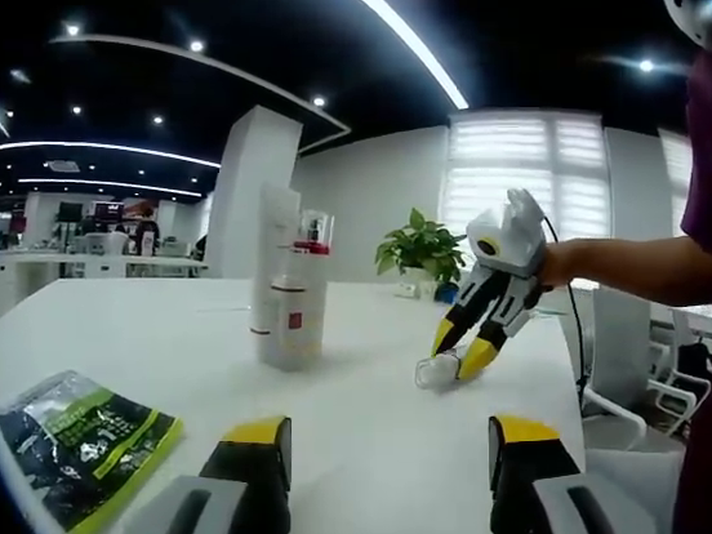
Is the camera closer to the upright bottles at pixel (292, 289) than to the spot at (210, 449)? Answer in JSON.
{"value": false}
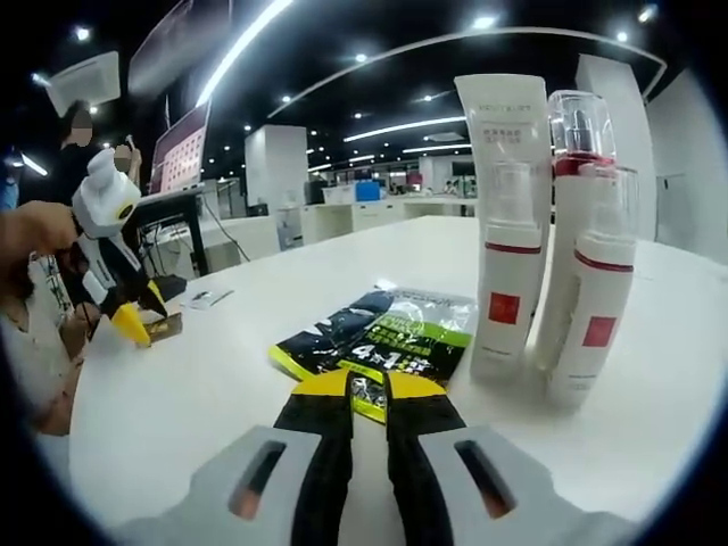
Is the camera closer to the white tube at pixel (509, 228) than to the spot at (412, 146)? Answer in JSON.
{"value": true}
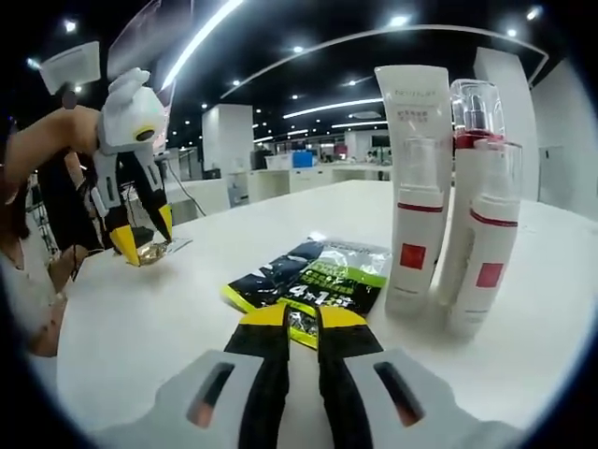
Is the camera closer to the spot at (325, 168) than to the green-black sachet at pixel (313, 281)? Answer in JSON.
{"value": false}
